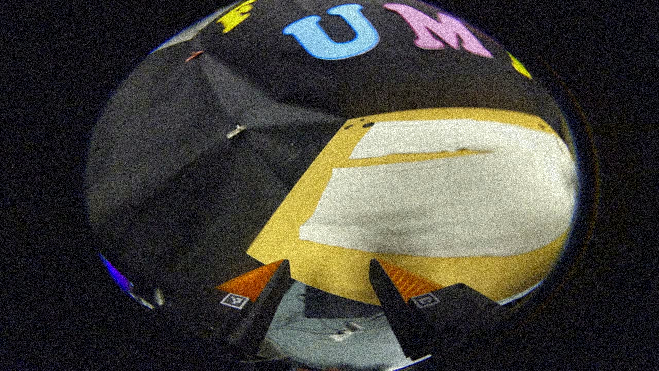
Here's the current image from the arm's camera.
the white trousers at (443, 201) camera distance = 9 inches
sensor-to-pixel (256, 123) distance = 26 inches
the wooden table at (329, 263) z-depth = 10 inches
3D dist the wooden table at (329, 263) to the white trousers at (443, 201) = 9 inches
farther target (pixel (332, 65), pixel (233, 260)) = pixel (233, 260)
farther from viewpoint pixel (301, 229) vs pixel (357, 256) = pixel (301, 229)
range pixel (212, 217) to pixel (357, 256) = 25 inches
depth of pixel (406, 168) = 13 inches
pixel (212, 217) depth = 23 inches
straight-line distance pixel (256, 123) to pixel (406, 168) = 26 inches
